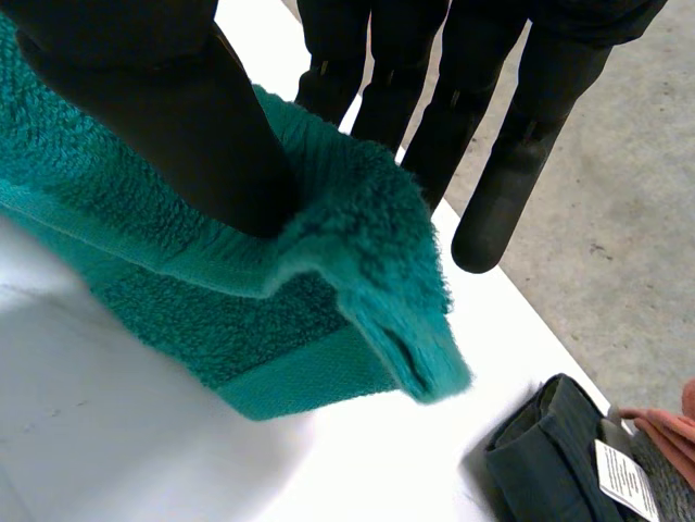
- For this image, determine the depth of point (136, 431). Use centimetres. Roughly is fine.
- Around 13 cm.
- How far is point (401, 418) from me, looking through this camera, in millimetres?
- Around 220 mm.
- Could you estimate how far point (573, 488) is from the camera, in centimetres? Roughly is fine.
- Around 20 cm.
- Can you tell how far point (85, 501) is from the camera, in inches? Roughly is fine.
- Around 4 in.
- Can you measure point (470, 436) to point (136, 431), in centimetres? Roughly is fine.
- Around 19 cm.
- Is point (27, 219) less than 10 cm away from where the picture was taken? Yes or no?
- No.
